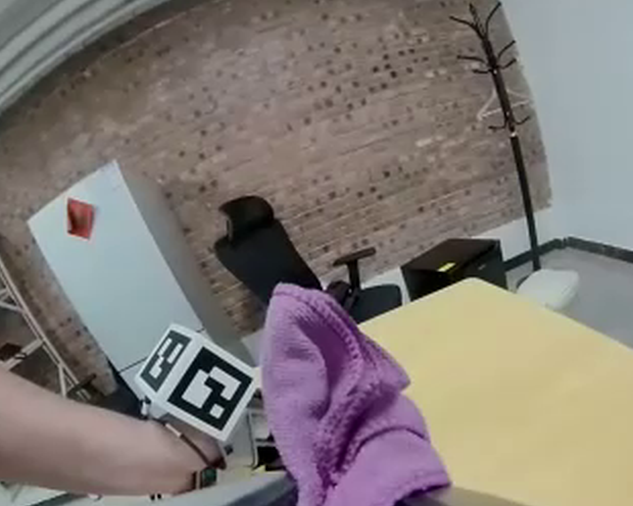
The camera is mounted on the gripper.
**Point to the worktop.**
[580, 405]

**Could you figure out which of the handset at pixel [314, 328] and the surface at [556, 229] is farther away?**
I don't see the handset anywhere in the frame.

